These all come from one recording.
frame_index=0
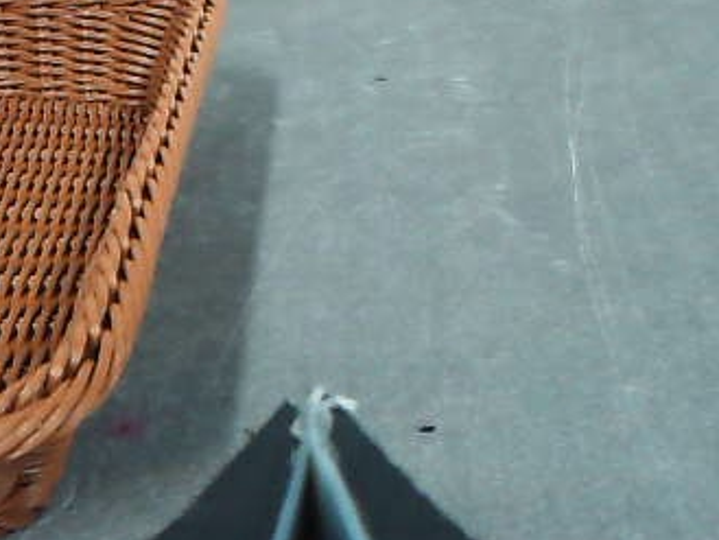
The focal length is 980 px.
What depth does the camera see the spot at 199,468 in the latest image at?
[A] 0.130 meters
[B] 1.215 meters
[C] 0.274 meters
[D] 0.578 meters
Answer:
[C]
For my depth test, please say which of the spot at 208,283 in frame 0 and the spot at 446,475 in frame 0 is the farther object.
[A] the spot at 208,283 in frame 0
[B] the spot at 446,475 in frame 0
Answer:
[A]
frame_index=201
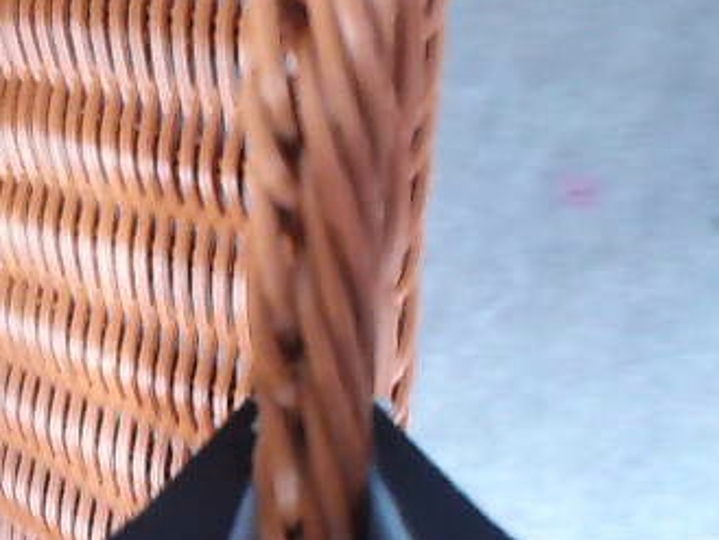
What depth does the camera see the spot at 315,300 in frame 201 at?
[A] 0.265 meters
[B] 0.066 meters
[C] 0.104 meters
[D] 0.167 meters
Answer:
[C]
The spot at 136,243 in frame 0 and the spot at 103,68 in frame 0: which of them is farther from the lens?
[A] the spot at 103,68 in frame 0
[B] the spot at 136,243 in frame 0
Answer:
[A]
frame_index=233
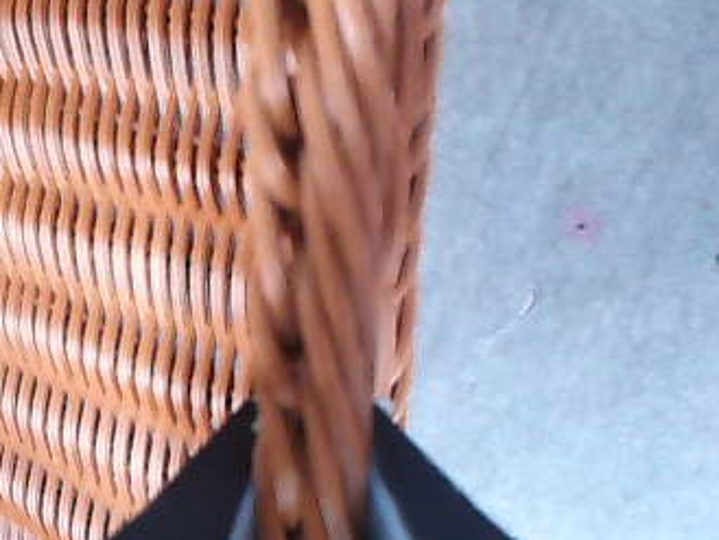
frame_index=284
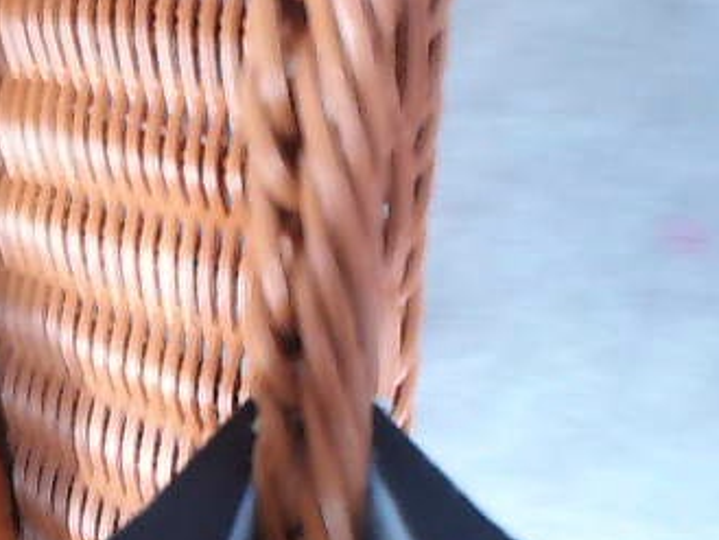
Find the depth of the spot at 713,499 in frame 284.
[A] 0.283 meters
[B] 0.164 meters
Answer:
[A]
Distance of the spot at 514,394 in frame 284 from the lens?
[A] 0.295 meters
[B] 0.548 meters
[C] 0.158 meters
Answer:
[A]
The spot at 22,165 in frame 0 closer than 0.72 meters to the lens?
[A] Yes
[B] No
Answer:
[A]
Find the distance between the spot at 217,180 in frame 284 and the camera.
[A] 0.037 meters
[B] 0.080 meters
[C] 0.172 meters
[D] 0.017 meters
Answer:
[C]
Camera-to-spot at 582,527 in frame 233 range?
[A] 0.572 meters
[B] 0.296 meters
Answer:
[B]
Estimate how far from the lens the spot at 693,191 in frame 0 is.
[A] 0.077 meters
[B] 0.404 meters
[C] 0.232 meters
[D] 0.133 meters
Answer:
[B]
